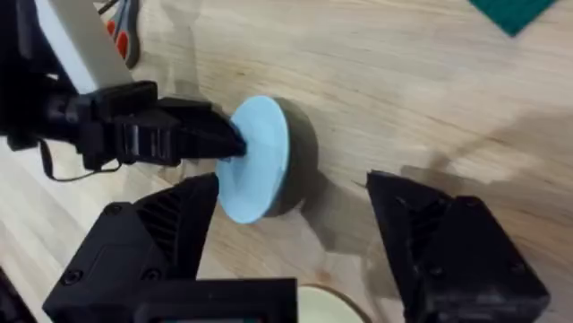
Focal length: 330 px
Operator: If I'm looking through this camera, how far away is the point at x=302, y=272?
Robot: 28.8 cm.
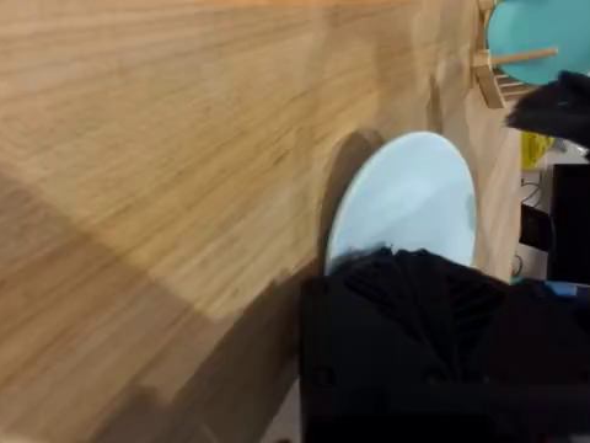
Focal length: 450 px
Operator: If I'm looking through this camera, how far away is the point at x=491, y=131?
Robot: 57.4 cm.
